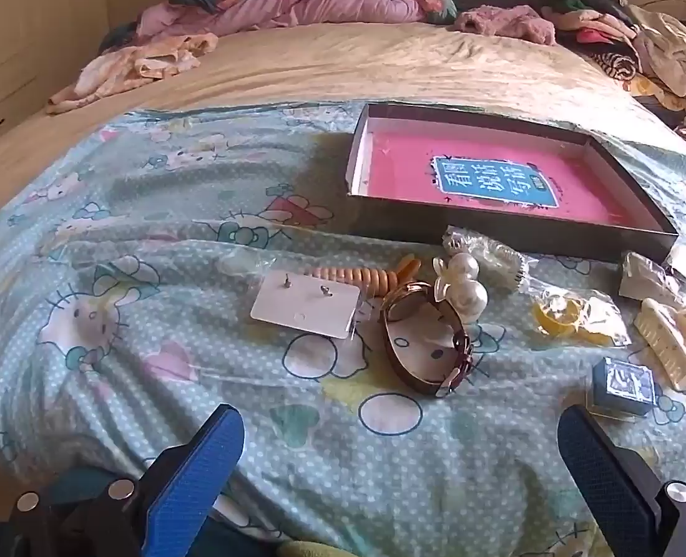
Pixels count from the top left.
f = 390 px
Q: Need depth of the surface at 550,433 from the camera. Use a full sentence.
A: The surface at 550,433 sits 7.3 in from the camera.
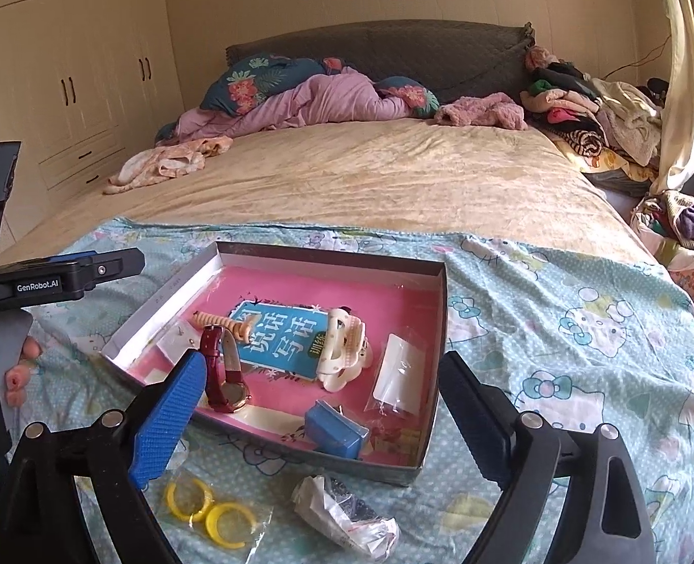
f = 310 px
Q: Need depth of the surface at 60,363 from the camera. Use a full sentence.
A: The surface at 60,363 sits 9.8 in from the camera.
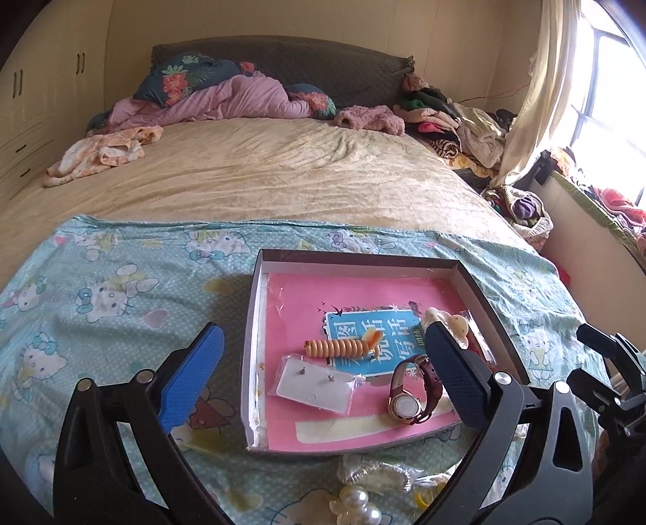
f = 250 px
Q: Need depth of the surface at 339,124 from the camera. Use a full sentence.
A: The surface at 339,124 sits 47.2 in from the camera.
